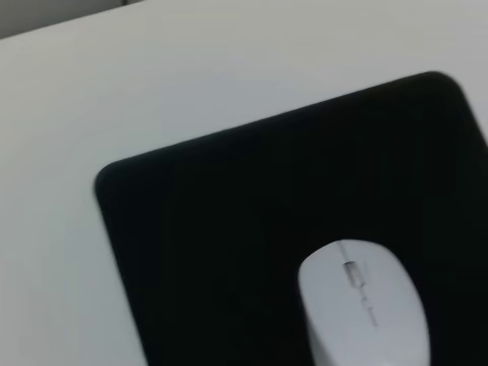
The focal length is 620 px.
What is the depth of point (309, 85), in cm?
36.4
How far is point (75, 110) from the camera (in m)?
0.356
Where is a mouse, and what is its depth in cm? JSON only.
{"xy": [364, 324], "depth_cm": 30.7}
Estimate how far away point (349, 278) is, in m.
0.317
